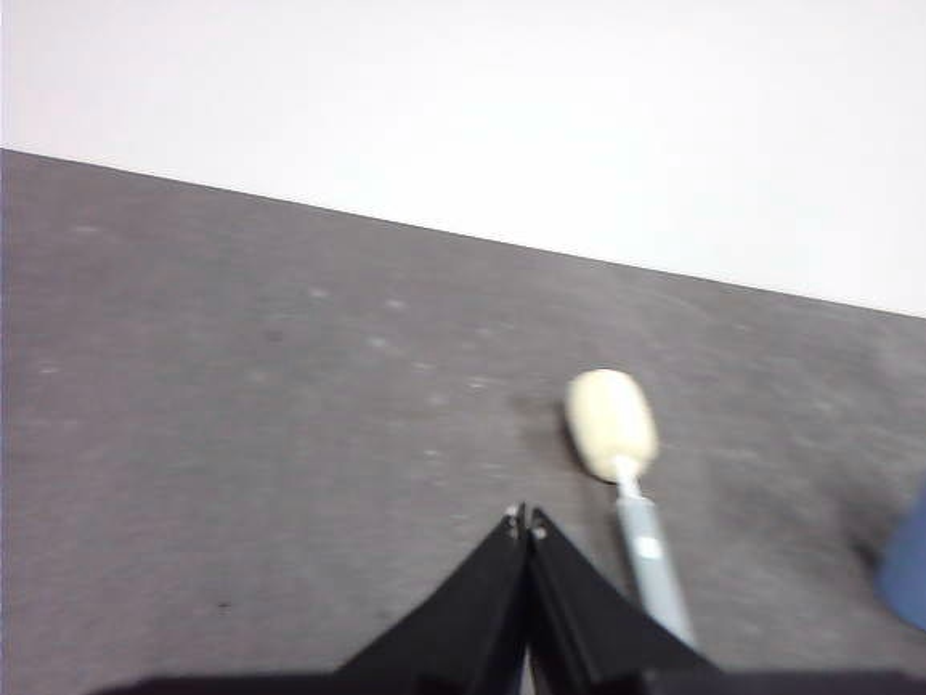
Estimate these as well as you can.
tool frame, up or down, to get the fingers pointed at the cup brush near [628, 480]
It's down.

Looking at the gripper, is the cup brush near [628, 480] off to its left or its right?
Easy: right.

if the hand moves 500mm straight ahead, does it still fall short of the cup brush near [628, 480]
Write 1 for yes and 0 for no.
0

